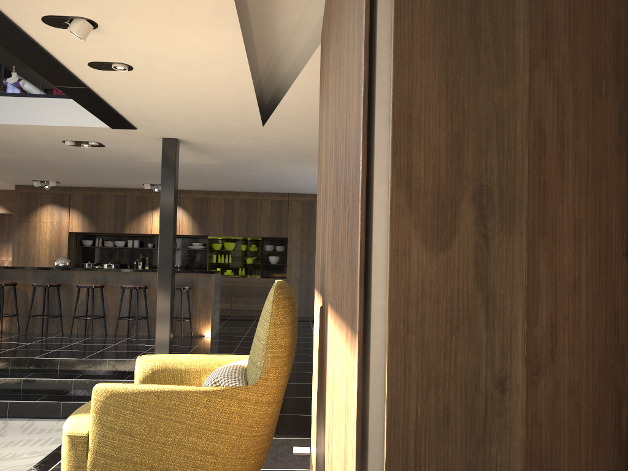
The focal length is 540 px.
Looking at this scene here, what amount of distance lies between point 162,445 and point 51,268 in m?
7.13

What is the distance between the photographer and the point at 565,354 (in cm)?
118

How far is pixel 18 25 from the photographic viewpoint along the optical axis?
3.56 m

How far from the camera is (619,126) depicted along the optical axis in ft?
3.95

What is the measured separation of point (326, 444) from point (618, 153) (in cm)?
143

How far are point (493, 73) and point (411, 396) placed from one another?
28.7 inches

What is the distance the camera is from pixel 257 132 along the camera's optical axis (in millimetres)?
6322

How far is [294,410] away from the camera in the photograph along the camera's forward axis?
172 inches

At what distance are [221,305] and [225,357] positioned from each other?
869cm

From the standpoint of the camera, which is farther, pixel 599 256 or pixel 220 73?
pixel 220 73

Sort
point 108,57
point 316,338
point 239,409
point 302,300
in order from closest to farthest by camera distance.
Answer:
point 239,409
point 316,338
point 108,57
point 302,300

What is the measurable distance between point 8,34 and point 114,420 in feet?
9.43

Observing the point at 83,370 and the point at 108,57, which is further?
the point at 83,370

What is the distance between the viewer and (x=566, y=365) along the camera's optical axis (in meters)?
1.18

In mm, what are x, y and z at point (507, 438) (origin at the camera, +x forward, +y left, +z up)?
(1171, -416, -422)

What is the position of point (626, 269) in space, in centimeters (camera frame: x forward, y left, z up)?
(119, -69, -6)

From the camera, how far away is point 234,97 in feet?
16.4

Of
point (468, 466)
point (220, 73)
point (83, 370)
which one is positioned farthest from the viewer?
point (83, 370)

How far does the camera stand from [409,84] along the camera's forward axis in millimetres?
1192

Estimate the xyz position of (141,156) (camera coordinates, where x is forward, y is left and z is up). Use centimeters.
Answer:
(796, 253, 126)

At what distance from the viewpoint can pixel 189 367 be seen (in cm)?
286

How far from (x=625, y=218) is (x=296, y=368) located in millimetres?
5250

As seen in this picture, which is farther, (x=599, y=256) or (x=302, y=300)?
(x=302, y=300)
